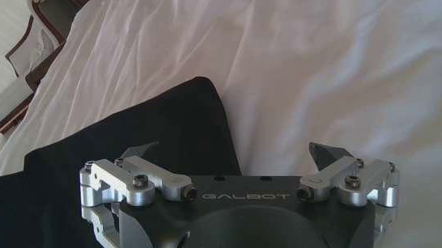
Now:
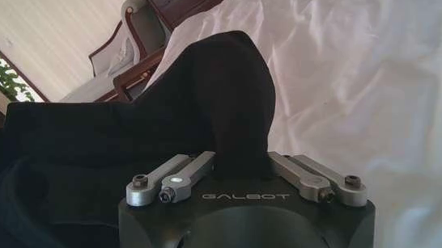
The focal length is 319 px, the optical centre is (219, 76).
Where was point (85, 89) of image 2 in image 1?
[8, 92]
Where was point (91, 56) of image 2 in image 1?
[8, 56]
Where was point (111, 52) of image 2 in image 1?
[29, 48]
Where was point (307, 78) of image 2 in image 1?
[159, 47]
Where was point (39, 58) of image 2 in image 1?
out of view
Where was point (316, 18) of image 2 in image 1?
out of view
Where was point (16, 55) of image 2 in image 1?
out of view
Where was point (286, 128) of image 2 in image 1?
[132, 99]
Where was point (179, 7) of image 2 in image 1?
out of view
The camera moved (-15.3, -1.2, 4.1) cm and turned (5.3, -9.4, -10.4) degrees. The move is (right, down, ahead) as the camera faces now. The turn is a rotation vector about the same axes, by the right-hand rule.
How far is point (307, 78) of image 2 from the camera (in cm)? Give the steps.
Match in image 1: (159, 47)
Lens distortion: small
Corrected for the turn = (159, 47) rotated by (-5.3, 9.4, 10.4) degrees = (215, 71)
Disparity in x = 215 − 307 = -92 px
Pixels from centre = 215 − 219 = -4 px
Depth = (focal length × move right − pixels from centre × move ahead) / disparity = (319 × (-15.3) − (-4) × 4.1) / (-92) = (-4880.7 − (-16.4)) / (-92) = -4864.3 / (-92) = 52.9 cm
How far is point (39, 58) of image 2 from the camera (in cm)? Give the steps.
Match in image 1: out of view, so can't triangulate
Estimated depth ≈ 394.6 cm
